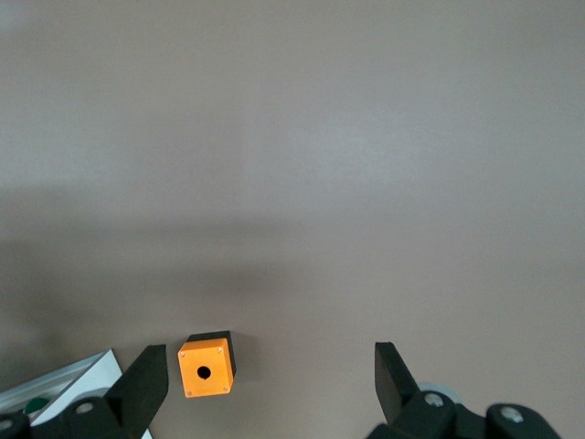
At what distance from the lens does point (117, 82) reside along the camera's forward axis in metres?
0.564

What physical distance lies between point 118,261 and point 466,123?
0.618 m

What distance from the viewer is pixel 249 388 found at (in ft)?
2.037

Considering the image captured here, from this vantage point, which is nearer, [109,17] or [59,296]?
[109,17]

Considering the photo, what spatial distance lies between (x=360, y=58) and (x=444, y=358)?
522 millimetres

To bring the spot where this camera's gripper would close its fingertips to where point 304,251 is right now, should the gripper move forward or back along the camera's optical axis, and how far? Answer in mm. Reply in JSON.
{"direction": "forward", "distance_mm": 428}

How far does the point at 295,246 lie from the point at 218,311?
17.5cm

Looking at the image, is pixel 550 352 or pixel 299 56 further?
pixel 550 352

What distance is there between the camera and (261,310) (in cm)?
60.4

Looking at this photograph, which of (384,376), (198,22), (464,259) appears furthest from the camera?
(464,259)

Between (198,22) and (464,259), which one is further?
(464,259)

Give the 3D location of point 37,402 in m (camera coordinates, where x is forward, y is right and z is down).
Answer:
(0.512, -0.376, 0.266)

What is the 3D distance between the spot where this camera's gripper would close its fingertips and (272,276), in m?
0.435

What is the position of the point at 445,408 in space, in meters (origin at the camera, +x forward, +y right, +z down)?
(0.100, 0.043, 0.054)

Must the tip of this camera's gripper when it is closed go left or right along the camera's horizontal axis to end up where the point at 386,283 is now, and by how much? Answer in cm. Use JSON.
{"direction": "right", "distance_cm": 16.5}

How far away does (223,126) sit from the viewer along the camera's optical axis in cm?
57.0

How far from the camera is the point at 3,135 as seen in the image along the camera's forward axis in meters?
0.576

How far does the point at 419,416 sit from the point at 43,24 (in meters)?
0.728

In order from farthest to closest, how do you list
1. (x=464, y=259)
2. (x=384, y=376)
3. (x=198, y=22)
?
(x=464, y=259) → (x=198, y=22) → (x=384, y=376)

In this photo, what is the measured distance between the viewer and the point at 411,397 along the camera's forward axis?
112 millimetres

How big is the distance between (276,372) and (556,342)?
484 mm

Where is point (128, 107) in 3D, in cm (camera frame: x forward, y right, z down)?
(56.9, -26.9, -18.4)

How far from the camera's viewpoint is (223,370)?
554 mm

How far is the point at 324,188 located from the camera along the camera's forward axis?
57.9 centimetres

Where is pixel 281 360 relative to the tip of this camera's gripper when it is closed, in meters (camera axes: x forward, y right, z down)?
(0.450, -0.011, 0.184)

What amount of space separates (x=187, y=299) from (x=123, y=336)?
133mm

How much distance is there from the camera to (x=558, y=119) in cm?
55.9
